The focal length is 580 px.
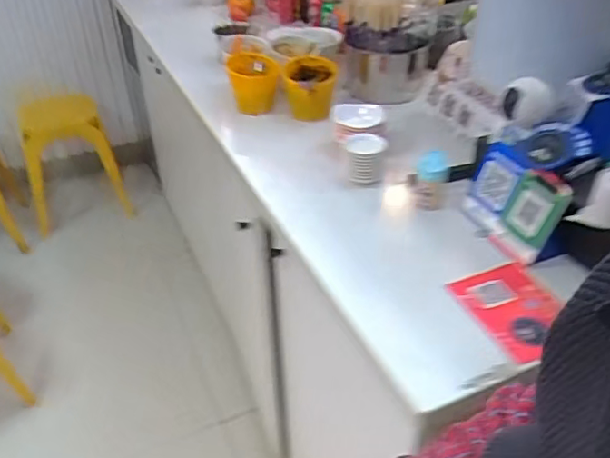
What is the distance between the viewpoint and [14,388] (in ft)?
5.304

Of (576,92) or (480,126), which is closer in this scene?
(576,92)

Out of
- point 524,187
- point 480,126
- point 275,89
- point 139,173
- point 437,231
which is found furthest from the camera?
point 139,173

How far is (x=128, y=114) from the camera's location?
8.719 feet

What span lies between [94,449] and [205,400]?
33.0 centimetres

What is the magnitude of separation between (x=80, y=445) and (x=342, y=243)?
3.652 feet

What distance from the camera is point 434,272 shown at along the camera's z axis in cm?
96.7

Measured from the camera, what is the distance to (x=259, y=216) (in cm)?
101.3

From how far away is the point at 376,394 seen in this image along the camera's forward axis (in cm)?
92.2

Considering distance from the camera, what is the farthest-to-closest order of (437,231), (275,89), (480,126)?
(275,89) → (480,126) → (437,231)

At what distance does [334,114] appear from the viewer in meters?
1.139

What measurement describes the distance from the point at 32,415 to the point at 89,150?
1409mm

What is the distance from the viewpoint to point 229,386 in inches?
67.41

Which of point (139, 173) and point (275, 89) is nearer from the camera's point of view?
point (275, 89)

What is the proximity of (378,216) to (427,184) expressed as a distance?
0.341ft

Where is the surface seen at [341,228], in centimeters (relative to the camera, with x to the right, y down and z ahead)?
(6.3, -0.1, 100.1)

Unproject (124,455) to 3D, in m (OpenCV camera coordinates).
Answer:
(-0.507, 0.638, 1.637)

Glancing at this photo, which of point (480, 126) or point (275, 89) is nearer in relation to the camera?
point (480, 126)

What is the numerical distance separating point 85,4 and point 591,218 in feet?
7.113

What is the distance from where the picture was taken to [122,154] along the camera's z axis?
8.970 feet

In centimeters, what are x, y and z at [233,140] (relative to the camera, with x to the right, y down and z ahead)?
(-15.1, -18.7, 123.0)

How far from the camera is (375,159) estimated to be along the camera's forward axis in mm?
1017

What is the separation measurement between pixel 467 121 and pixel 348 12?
1.371ft
